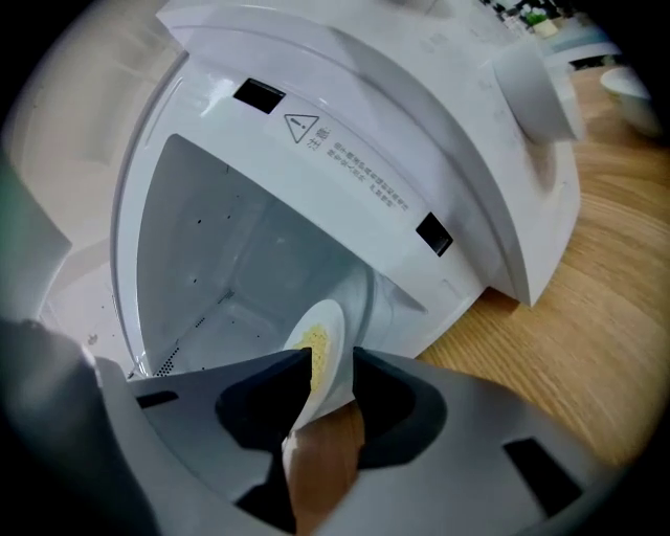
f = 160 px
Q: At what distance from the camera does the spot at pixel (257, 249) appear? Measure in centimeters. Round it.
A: 31 centimeters from the camera.
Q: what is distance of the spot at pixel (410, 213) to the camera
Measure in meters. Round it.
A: Close to 0.06 meters.
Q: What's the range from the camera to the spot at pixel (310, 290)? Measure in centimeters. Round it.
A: Depth: 35 centimeters.
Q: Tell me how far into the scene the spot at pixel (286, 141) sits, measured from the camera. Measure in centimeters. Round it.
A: It's 5 centimeters away.
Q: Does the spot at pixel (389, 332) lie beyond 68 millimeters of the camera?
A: yes
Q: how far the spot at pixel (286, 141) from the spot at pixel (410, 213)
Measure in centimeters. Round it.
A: Roughly 6 centimeters in a straight line.
